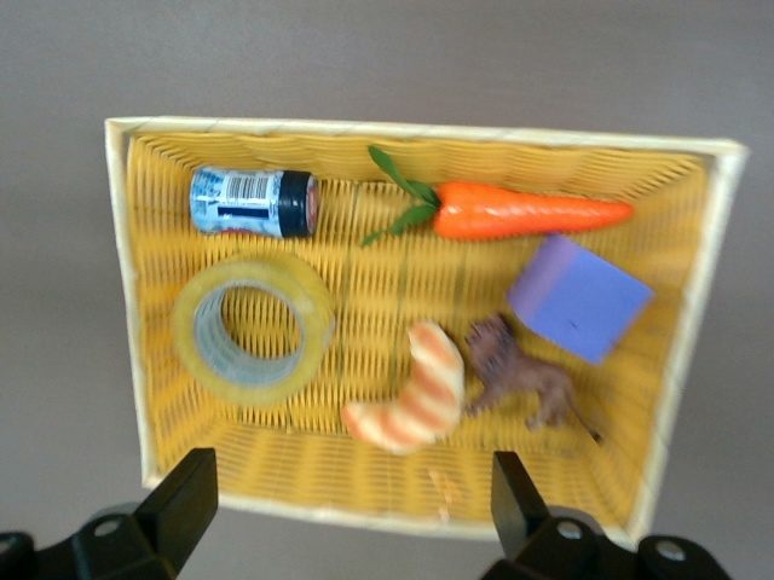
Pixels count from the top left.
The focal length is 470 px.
is the gripper left of the tape near x=240, y=377?
A. Yes
B. No
B.

The spot occupied by the tape near x=240, y=377 is where the yellow basket near x=292, y=462 needs to end up; what move in the camera's left/right, up/down and forward/back directions gets it there?
A. 3 cm right, 8 cm up, 3 cm back
B. 3 cm left, 8 cm down, 3 cm back
C. 3 cm left, 8 cm up, 3 cm back
D. 3 cm right, 8 cm down, 3 cm back
C.

